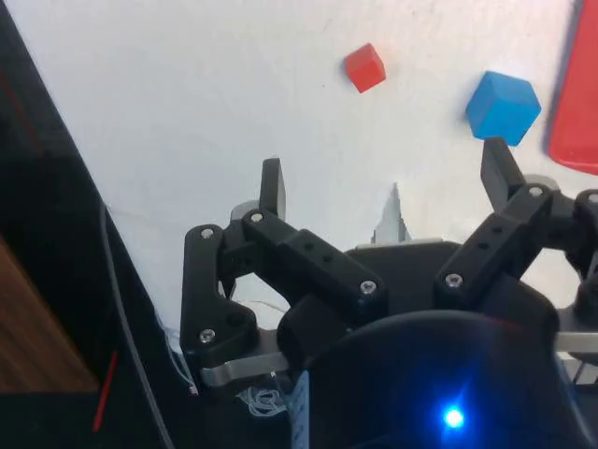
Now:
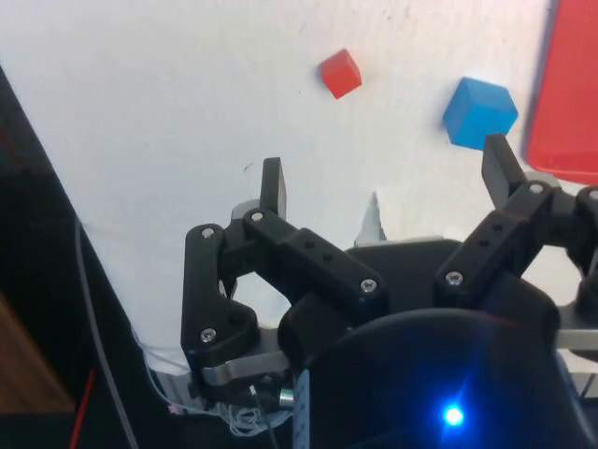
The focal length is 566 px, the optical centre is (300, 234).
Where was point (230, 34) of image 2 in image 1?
[256, 29]
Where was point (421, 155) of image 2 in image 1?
[443, 147]
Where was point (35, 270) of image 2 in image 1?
[58, 252]
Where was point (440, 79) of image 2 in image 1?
[463, 72]
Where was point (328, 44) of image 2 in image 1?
[353, 39]
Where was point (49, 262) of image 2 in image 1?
[70, 244]
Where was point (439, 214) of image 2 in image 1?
[459, 205]
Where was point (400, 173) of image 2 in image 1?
[421, 165]
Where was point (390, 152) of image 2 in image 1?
[411, 144]
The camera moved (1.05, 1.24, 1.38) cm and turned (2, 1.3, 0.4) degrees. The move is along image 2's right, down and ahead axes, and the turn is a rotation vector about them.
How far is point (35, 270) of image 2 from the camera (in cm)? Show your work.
Same point in image 1: (58, 252)
Lens distortion: small
Corrected for the turn = (58, 252) rotated by (-2, -1.3, -0.4) degrees = (42, 274)
Parallax in x = 42 - 35 = 7 px, too small to triangulate
Depth by eye ≈ 152.2 cm
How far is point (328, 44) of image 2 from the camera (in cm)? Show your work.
Same point in image 1: (353, 39)
Lens distortion: small
Corrected for the turn = (353, 39) rotated by (-2, -1.3, -0.4) degrees = (338, 61)
Parallax in y = 61 - 44 = 17 px
Pixels from centre = 61 - 234 = -173 px
Depth = (focal length × move down - pixels from centre × move ahead) / parallax = (566 × 1.24 - (-173) × 1.38) / 17 = (701.84 - (-238.74)) / 17 = 940.58 / 17 = 55.3 cm
